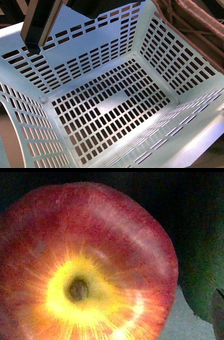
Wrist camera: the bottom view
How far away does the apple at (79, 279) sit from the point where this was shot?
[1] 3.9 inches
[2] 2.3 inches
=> 1
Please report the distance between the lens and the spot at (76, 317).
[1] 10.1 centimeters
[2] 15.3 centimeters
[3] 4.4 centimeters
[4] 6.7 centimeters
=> 1
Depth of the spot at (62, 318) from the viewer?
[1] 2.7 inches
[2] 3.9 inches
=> 2
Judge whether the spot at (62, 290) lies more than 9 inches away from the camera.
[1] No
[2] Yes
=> 1
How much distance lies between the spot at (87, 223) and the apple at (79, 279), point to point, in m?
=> 0.018 meters
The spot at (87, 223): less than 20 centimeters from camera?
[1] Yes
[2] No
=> 1
